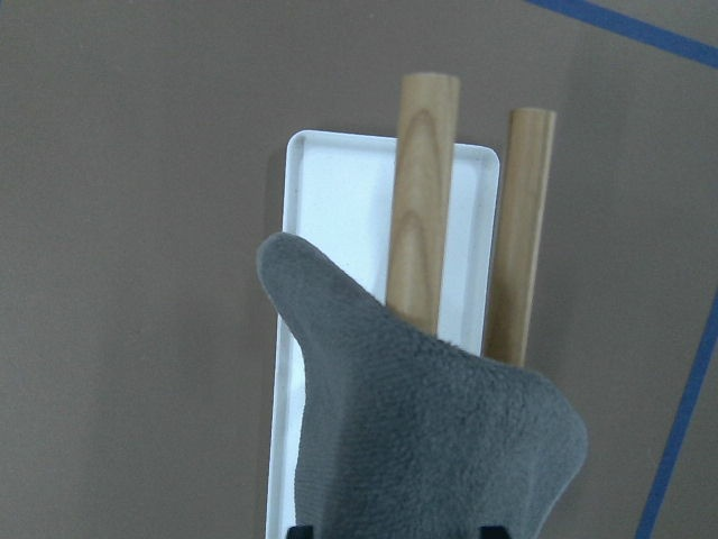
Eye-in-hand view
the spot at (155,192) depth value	9.8in
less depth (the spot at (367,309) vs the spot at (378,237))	the spot at (367,309)
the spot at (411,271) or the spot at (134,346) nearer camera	the spot at (411,271)
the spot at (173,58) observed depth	9.5in
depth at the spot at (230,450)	10.7in
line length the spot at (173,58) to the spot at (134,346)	5.5in
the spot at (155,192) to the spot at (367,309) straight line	6.3in
